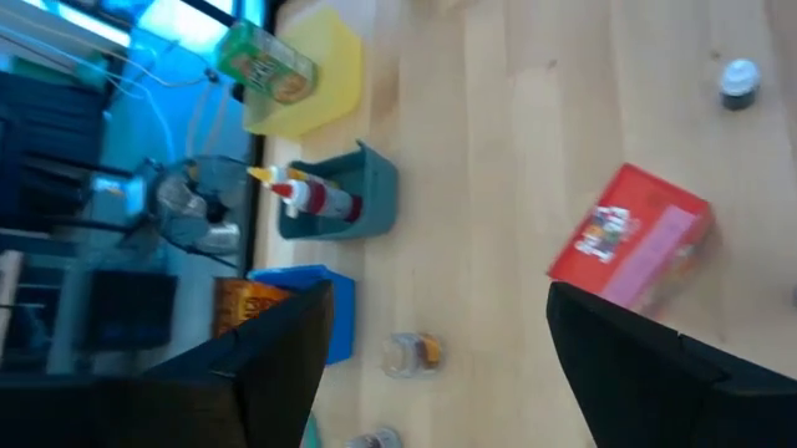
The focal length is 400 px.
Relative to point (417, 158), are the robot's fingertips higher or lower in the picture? Lower.
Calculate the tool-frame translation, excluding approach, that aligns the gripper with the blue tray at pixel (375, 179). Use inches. Left 1.6 in; down 1.6 in.
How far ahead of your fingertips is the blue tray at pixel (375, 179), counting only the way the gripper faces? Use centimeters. 31.9 cm.
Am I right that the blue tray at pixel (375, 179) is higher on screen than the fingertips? Yes.
